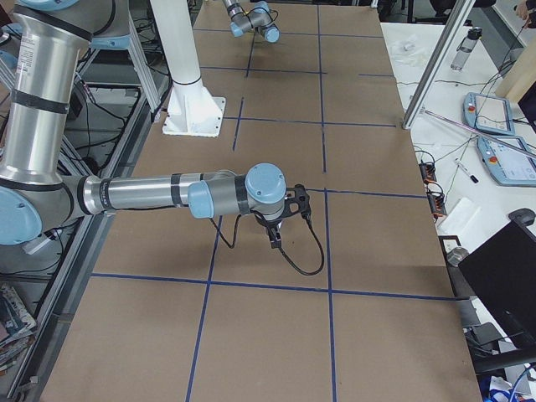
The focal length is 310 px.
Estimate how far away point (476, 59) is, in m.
1.95
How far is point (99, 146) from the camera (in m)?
2.35
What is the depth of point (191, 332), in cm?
93.5
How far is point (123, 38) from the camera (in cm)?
67.4
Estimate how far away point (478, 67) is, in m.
1.92
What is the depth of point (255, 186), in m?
0.58
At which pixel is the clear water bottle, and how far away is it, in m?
(467, 44), 1.811 m
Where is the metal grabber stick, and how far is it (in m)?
(446, 120), 1.630 m
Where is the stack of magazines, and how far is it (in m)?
(17, 325), 1.519 m
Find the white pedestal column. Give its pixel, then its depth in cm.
(191, 110), 137.1 cm
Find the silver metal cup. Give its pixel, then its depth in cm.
(456, 255), 110.0 cm
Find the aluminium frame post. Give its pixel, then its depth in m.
(460, 14), 1.016 m
